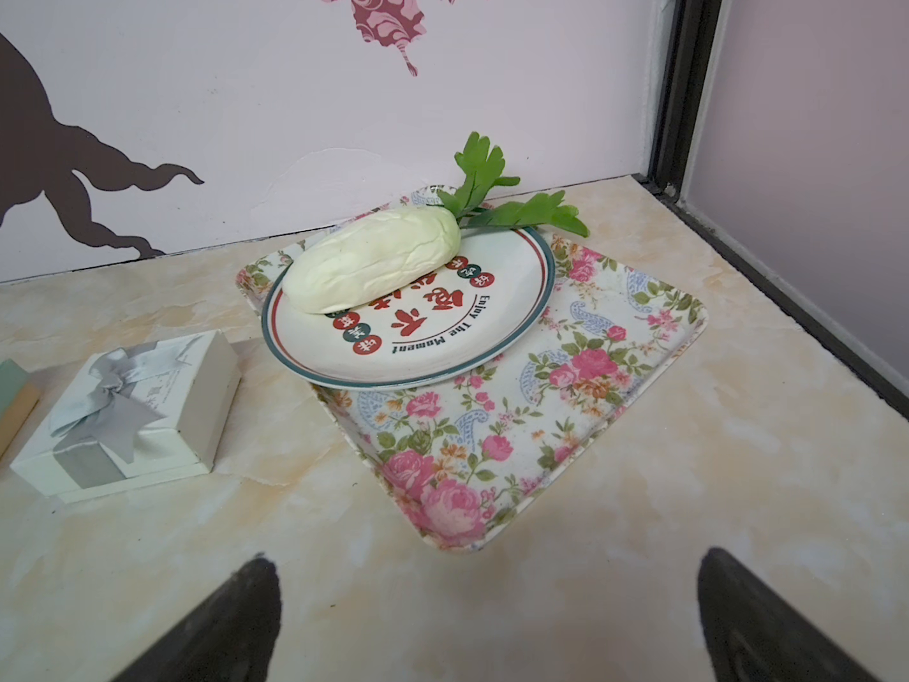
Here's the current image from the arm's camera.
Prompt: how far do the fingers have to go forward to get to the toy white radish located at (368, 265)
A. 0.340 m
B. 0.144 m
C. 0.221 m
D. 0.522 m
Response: C

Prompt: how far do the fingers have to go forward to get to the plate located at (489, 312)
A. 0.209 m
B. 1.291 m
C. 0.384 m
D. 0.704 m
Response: A

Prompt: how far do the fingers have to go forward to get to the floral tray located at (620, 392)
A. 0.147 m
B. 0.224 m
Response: A

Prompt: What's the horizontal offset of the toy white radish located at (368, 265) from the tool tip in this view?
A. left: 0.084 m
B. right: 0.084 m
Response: A

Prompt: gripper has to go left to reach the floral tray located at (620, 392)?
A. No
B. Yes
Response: A

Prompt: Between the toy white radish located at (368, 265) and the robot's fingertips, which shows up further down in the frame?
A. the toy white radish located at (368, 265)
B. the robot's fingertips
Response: B

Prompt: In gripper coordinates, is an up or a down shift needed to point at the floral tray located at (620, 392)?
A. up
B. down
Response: B

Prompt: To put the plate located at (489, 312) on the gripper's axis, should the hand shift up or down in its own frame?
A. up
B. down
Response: B

